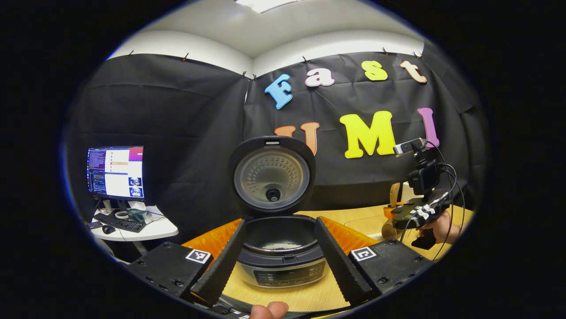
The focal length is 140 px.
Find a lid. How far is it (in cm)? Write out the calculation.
Position in the image: (272, 160)
Endpoints: (233, 178), (314, 173)
Apparent size = √((314 - 233)² + (178 - 173)²) = 81 px
Real size ≈ 19.6 cm
Depth = focal length · real size / apparent size = 140 · 19.6 / 81 = 33.9 cm
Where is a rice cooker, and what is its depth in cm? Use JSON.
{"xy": [281, 262], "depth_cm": 15.5}
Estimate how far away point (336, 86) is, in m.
0.762
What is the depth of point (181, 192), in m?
0.646
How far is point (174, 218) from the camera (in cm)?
57.8
